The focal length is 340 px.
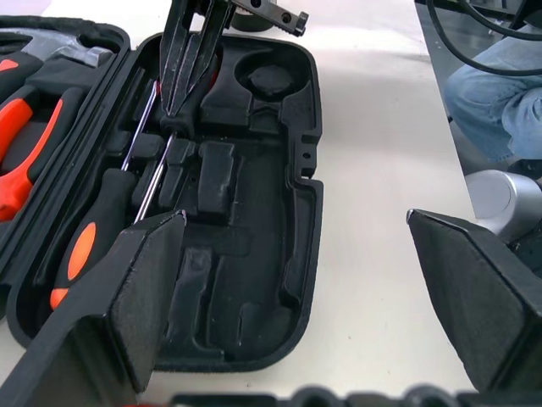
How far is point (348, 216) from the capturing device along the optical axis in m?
0.211

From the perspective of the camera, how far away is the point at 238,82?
252 millimetres

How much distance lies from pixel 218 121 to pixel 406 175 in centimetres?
13.6

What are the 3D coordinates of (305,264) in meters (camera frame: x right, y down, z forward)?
(0.017, 0.031, 0.168)

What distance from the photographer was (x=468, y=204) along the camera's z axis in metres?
0.222

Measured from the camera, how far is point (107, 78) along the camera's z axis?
235 mm

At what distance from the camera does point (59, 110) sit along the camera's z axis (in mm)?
213

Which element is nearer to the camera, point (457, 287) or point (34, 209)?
point (457, 287)

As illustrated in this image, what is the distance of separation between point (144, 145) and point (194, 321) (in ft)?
0.380

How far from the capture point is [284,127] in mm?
226

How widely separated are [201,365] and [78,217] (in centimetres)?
10.4

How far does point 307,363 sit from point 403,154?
16.1 cm

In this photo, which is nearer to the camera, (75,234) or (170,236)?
(170,236)

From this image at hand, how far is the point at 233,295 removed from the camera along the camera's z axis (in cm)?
17.0

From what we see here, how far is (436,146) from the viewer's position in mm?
251

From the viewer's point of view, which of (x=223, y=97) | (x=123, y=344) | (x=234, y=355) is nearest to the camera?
(x=123, y=344)

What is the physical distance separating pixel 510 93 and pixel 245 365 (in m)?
0.899

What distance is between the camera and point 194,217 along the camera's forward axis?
19.2 centimetres

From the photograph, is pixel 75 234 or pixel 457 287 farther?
pixel 75 234

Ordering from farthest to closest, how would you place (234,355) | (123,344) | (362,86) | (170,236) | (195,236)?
1. (362,86)
2. (195,236)
3. (234,355)
4. (170,236)
5. (123,344)

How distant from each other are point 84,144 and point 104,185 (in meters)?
0.032

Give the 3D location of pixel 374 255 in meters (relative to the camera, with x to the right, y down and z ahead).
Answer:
(0.061, 0.031, 0.197)

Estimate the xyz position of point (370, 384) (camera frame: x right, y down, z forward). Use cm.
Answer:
(4.8, 8.8, 16.0)
